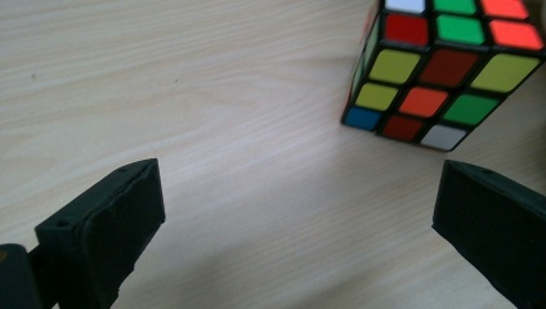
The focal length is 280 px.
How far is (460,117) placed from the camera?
124mm

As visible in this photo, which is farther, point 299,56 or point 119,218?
point 299,56

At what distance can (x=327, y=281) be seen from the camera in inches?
4.56

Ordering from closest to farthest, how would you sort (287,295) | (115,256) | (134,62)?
(115,256), (287,295), (134,62)

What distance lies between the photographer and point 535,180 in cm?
13.7

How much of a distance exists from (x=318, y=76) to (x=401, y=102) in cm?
5.9

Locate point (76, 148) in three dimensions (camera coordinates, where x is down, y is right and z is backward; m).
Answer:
(-0.003, -0.100, -0.142)

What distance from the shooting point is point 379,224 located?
126 millimetres

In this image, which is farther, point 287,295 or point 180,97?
point 180,97

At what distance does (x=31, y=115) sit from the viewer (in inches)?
5.96

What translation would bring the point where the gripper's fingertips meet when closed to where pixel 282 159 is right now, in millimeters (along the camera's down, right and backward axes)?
(-4, -5, -29)

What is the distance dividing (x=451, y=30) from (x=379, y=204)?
76 mm

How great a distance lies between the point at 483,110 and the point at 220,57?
0.143 metres

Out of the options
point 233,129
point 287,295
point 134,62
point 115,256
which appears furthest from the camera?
point 134,62

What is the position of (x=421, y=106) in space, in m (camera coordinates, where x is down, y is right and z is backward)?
(-0.021, 0.067, -0.124)

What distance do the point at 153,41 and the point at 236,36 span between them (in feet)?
0.179

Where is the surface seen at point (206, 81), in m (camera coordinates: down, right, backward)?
(-0.043, -0.039, -0.167)

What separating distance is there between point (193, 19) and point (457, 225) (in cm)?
19.6

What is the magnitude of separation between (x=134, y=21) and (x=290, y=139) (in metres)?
0.144

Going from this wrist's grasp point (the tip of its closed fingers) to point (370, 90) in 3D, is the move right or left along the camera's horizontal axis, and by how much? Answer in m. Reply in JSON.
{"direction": "right", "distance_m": 0.033}

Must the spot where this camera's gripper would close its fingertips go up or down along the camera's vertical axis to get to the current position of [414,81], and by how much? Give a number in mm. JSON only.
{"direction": "up", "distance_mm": 36}

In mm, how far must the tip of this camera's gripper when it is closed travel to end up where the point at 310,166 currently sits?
29

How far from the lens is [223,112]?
0.510 ft

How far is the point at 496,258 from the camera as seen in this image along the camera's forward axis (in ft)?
0.225

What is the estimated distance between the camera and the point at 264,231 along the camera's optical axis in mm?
124

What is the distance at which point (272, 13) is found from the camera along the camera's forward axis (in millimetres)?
200

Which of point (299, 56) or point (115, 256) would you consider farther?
point (299, 56)
